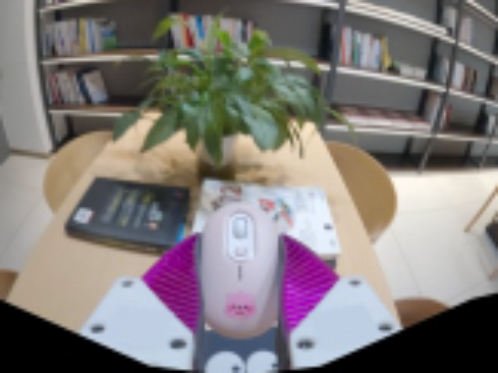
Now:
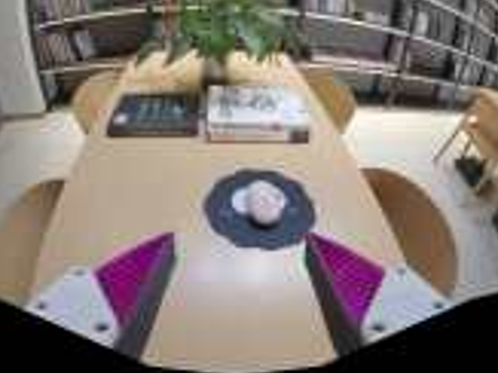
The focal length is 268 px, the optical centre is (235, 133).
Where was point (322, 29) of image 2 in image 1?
[354, 85]
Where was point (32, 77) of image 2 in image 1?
[38, 116]
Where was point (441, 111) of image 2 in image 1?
[473, 170]
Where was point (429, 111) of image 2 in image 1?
[461, 171]
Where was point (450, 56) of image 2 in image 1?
[484, 108]
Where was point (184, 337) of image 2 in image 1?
out of view
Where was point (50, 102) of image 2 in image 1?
[57, 143]
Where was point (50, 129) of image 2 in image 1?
hidden
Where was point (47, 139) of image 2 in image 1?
hidden
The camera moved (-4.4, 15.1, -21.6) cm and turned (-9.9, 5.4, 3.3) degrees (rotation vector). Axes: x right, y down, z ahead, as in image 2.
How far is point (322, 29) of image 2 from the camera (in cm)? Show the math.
In image 1: (354, 85)
Lens distortion: too large to triangulate
Estimated depth: about 220.5 cm
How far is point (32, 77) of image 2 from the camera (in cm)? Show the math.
In image 1: (38, 116)
Lens distortion: too large to triangulate
Estimated depth: about 179.4 cm
